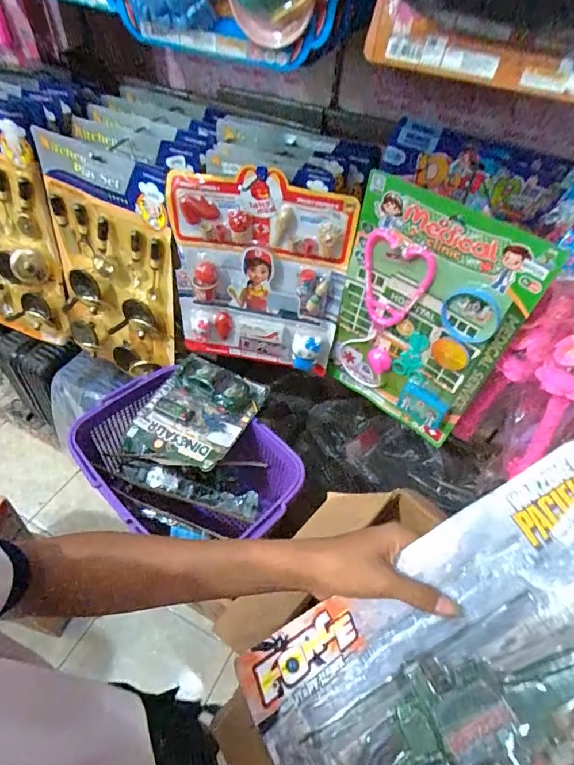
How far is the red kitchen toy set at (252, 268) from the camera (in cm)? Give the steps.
Endpoints: (262, 166), (262, 362)
Physical span ≈ 35.9 cm
Span in pixels = 362 − 166 = 196 px
Focal length ≈ 430 px
Distance from the camera = focal length × physical span / span in pixels = 430 × 35.9 / 196 = 78.8 cm
